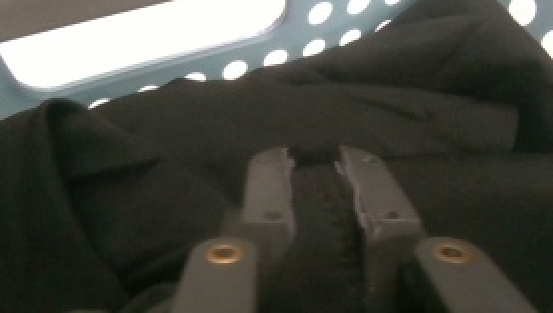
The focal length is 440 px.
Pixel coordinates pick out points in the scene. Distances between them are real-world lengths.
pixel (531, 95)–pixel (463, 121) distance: 1.6 cm
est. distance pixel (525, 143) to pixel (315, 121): 5.4 cm
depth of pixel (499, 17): 11.3 cm
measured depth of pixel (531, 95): 10.5 cm
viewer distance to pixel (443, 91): 11.7 cm
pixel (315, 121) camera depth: 10.5 cm
